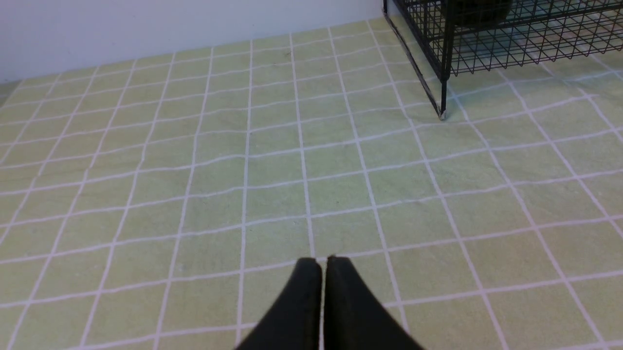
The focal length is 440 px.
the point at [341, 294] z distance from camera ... 93 mm
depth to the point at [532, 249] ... 281 mm
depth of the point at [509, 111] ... 384 mm
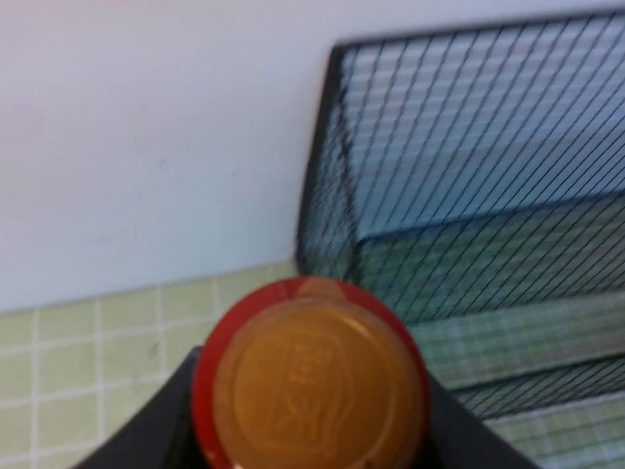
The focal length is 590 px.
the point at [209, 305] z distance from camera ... 498 mm
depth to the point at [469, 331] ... 506 mm
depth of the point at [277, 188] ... 405 mm
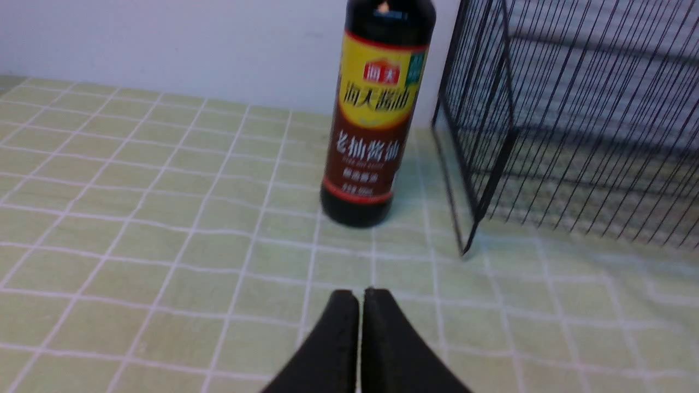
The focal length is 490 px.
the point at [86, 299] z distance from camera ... 319 mm
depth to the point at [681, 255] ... 464 mm
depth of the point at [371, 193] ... 401 mm
